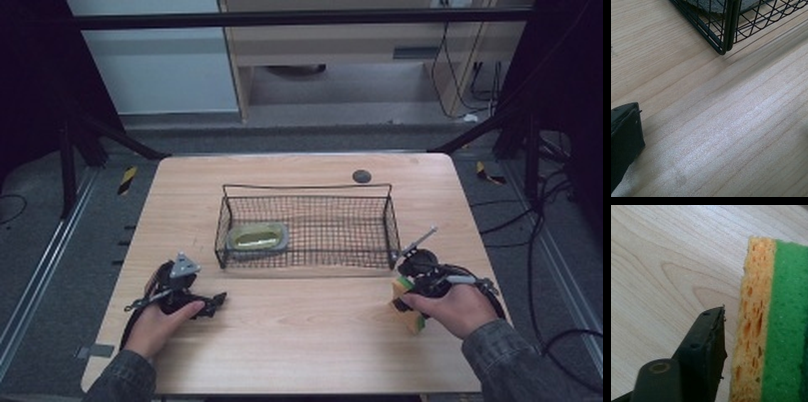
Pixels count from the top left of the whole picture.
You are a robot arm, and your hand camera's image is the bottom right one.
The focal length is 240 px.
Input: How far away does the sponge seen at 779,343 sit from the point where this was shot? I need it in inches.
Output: approximately 2.8 in
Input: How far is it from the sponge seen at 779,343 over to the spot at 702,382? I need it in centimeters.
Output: approximately 2.7 cm
